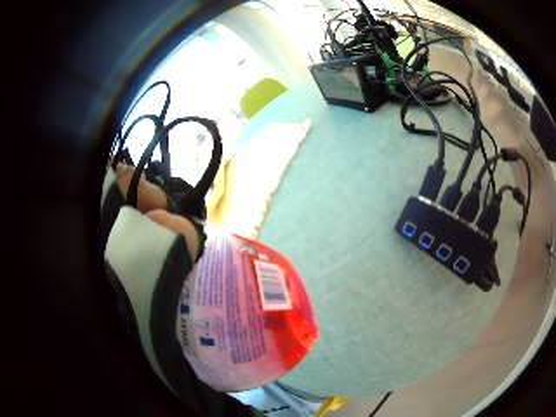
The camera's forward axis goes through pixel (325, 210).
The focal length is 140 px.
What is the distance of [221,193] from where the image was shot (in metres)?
0.292

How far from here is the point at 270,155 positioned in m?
0.269

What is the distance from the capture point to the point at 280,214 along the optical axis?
217 mm

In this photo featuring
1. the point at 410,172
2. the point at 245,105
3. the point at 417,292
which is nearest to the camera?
the point at 417,292

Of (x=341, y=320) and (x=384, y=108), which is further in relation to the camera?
(x=384, y=108)

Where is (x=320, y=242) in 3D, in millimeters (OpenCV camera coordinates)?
(-7, 40, 175)

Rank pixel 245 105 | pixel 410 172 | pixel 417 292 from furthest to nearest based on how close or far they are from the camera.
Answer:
pixel 245 105, pixel 410 172, pixel 417 292

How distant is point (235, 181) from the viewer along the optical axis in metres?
0.289

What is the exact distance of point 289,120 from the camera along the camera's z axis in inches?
12.37

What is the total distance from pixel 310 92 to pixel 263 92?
0.903 meters

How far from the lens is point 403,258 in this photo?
13.1 cm

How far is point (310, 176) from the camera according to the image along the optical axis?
0.218 meters

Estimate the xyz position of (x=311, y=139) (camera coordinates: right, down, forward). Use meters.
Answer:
(-0.027, -0.134, 0.249)

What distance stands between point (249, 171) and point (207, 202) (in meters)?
0.145

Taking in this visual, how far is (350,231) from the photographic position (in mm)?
164

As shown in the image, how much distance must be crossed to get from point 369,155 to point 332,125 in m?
0.110

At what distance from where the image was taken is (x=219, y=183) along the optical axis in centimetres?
28.1

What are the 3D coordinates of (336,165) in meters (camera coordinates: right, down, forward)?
(0.015, -0.066, 0.205)

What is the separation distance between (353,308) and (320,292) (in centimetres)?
4.4

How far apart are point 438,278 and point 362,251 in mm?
94

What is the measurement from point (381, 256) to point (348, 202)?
77mm

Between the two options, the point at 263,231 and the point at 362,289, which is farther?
the point at 263,231

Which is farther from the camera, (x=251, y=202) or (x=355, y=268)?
(x=251, y=202)
